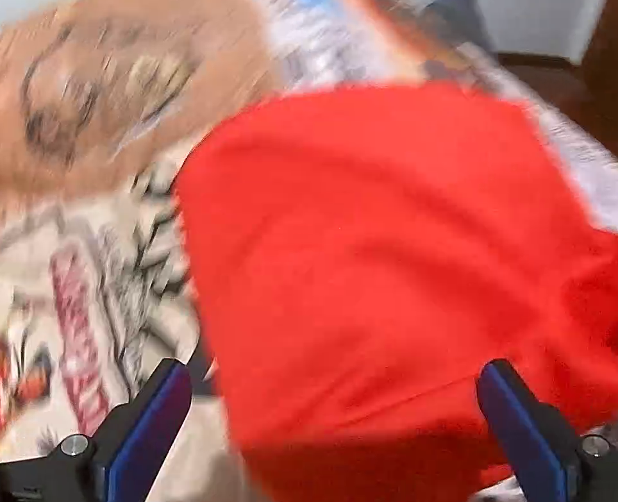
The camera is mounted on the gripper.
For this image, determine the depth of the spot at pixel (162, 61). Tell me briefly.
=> Looks like 413 millimeters.
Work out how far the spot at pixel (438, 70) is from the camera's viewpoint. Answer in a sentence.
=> I'd estimate 455 millimeters.
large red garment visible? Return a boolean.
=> true
